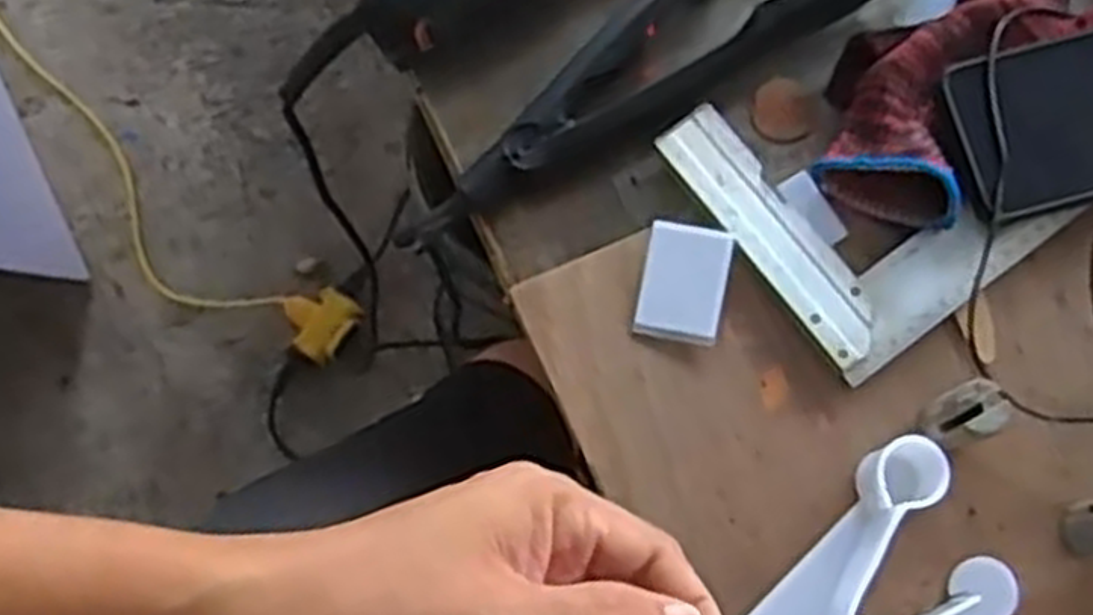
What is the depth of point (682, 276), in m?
0.54
